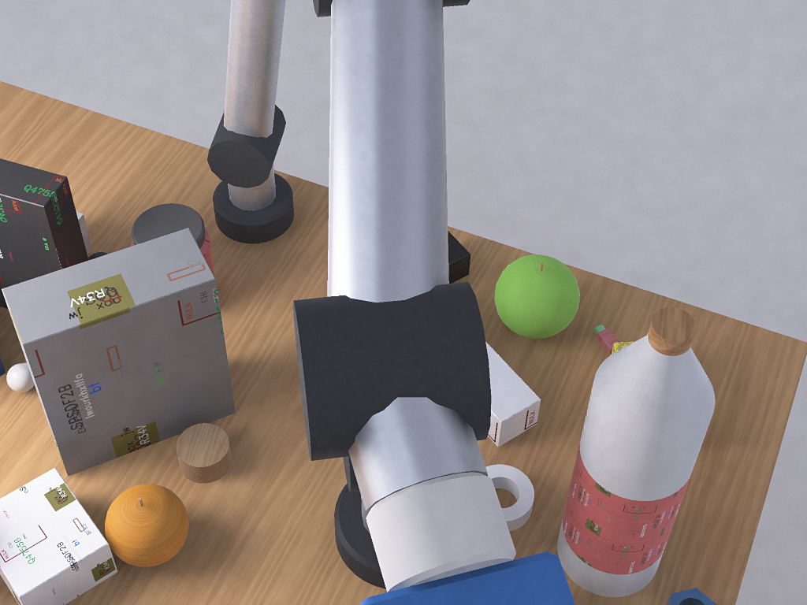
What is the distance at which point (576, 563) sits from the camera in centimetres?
104.8

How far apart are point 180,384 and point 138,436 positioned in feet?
0.228

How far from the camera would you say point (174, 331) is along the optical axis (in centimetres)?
105.2

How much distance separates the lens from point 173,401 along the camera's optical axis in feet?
3.671

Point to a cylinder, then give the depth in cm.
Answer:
(204, 453), 111.4 cm

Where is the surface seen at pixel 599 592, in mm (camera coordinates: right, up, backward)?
(165, -244, -1057)

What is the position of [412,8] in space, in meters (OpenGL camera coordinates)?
(0.005, 0.165, -0.707)

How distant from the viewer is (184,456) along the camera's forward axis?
3.646ft

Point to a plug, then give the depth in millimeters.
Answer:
(605, 338), 1228 millimeters

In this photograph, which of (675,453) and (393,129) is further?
(675,453)

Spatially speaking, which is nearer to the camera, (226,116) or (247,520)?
(247,520)

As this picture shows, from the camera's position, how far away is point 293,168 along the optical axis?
252.9cm

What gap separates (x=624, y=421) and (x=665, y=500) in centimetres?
10.0

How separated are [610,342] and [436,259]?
592 mm

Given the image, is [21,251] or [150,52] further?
[150,52]

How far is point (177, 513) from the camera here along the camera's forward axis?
1046mm

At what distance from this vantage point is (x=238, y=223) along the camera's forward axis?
4.228 feet

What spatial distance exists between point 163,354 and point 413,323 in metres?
0.483

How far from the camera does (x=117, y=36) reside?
2.788 meters
